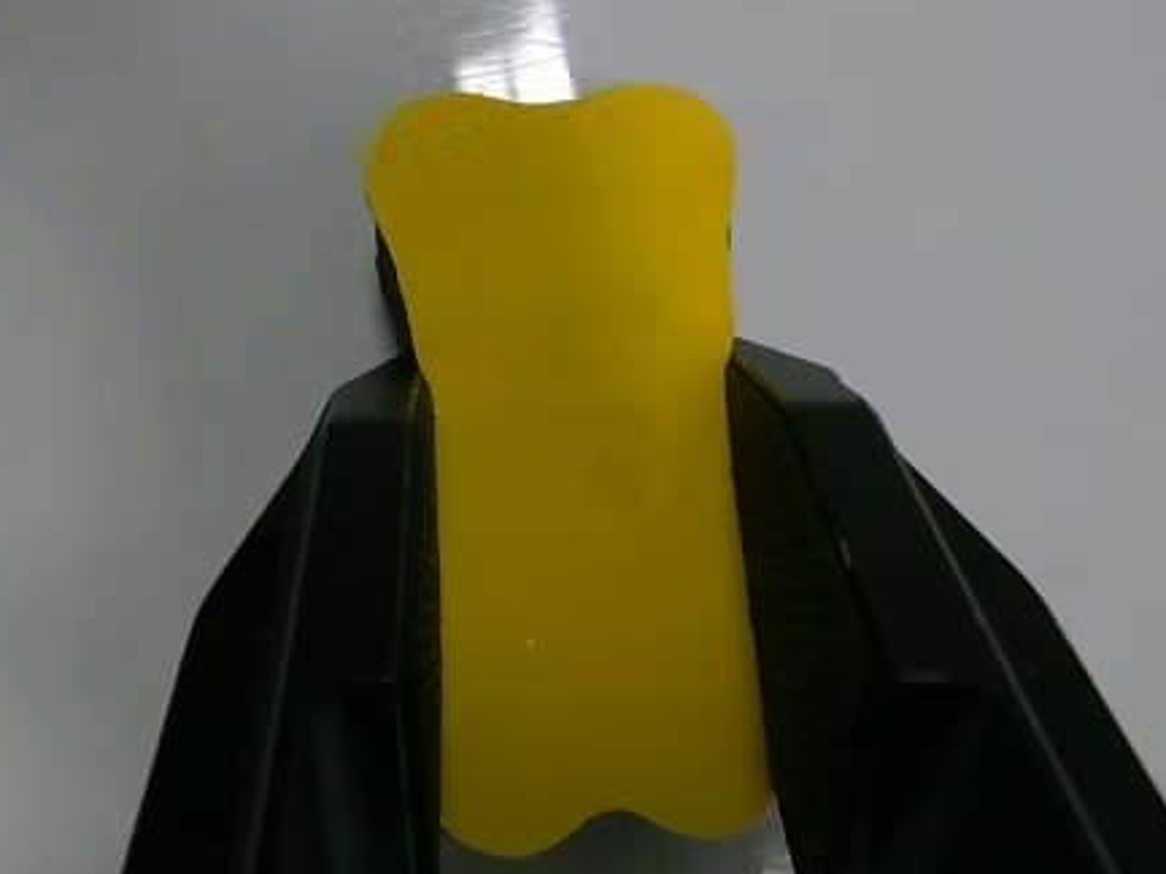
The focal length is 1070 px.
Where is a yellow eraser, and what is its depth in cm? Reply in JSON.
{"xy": [570, 379], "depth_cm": 9.3}
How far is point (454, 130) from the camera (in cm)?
10.1
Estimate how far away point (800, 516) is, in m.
0.073
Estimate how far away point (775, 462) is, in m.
0.079
